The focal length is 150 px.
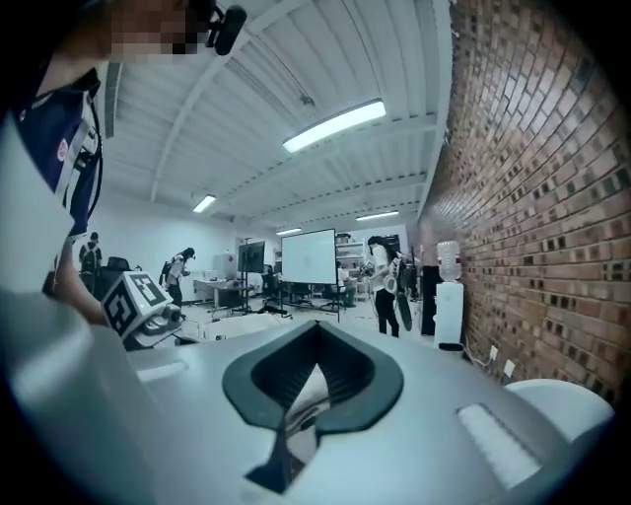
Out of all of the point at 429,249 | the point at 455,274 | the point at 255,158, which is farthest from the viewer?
the point at 429,249

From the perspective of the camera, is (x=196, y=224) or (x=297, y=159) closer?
(x=297, y=159)

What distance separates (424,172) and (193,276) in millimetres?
5894

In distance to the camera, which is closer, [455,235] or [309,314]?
[455,235]

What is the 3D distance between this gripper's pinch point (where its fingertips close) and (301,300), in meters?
4.347

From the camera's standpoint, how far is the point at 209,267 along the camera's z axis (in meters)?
3.527

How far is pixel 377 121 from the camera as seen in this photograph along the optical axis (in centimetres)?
149.8

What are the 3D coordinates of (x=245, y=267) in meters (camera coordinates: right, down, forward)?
(-1.702, 0.448, 3.179)

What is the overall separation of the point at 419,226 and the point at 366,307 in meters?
2.762

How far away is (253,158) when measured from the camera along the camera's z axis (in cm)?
214.7

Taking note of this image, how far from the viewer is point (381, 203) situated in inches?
156.95

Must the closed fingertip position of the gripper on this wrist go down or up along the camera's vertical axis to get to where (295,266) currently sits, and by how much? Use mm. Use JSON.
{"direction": "down", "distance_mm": 282}

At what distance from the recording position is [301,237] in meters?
2.619

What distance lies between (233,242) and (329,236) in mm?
3393

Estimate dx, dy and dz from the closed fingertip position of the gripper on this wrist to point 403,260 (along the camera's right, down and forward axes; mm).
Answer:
(971, 93, 1470)

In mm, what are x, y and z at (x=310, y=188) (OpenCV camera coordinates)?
(-230, -1356, 3241)

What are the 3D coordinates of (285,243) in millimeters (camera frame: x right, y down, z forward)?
(-666, -100, 2797)

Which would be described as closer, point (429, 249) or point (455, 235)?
point (455, 235)

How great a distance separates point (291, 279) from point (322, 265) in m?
0.718

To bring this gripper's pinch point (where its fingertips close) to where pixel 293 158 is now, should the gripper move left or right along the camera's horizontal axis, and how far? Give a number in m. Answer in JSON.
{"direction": "left", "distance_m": 0.440}

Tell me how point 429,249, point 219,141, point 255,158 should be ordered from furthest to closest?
1. point 429,249
2. point 255,158
3. point 219,141

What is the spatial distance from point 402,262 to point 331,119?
1.669m

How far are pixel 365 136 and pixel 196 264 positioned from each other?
457.4 cm

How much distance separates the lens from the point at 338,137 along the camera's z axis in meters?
1.821

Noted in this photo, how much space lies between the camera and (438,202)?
6.368ft

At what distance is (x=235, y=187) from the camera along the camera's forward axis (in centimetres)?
295.3

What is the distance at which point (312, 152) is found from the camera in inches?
80.56
